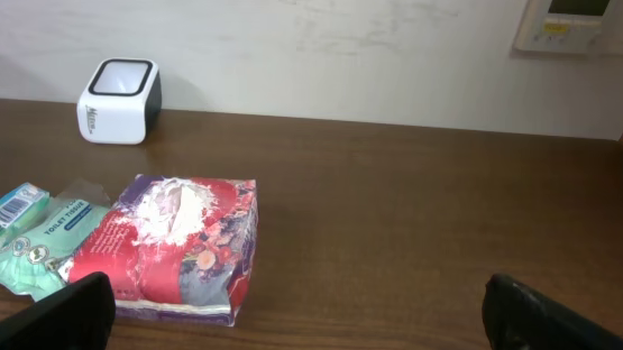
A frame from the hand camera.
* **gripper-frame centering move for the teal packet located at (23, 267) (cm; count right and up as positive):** (-19.5, -10.7)
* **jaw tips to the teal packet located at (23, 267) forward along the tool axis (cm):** 13.0
